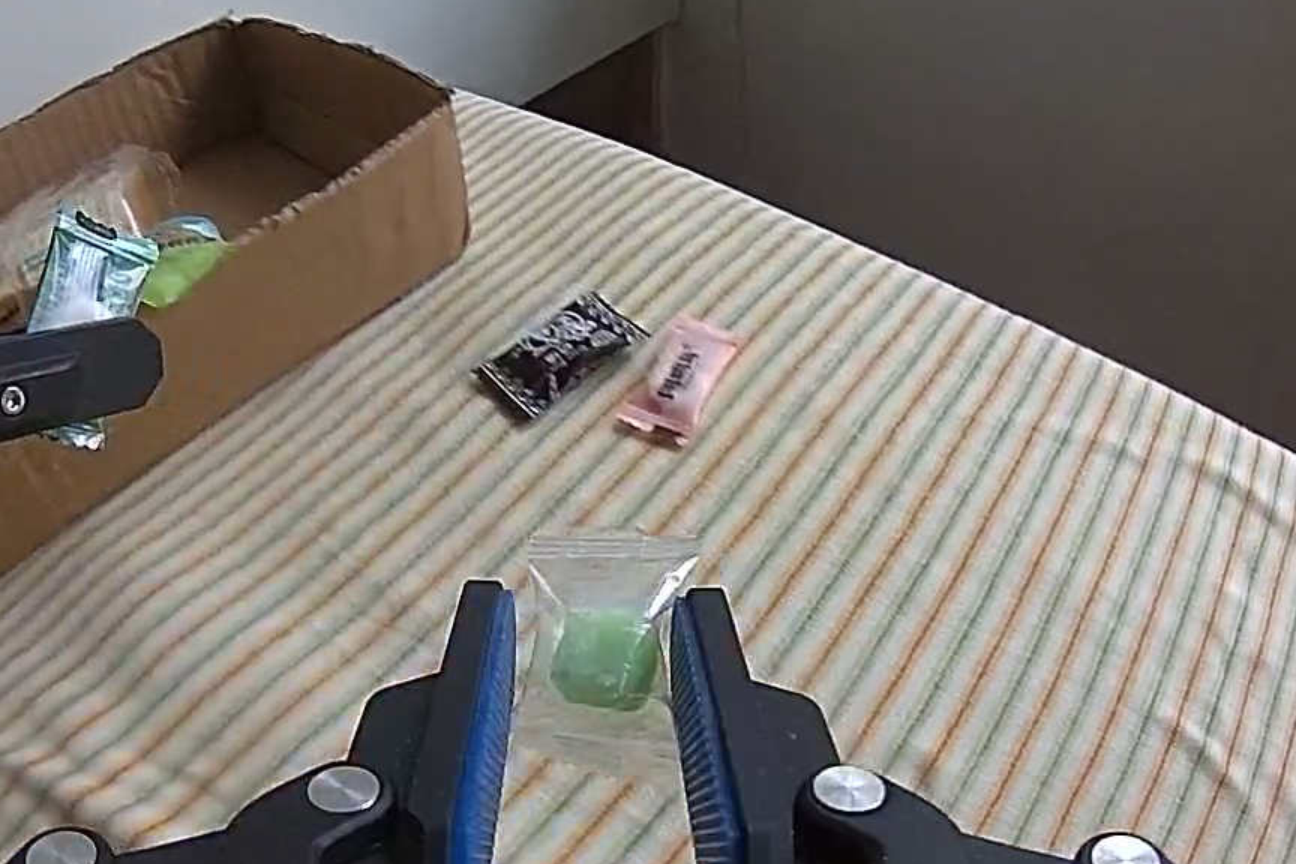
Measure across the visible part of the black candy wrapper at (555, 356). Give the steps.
Actual span ≈ 4.8 cm
Edges: (499, 398), (617, 311)
Span in the image = √((617 − 499)² + (398 − 311)²) = 147 px
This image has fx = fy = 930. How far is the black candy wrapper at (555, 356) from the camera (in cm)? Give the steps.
Depth = focal length × actual span ÷ span in the image = 930 × 4.8 ÷ 147 = 30.4 cm
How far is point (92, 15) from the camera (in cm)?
38.7
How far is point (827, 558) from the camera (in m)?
0.239
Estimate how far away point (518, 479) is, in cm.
26.4
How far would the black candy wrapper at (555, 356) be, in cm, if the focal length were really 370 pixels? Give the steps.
Depth = focal length × actual span ÷ span in the image = 370 × 4.8 ÷ 147 = 12.1 cm
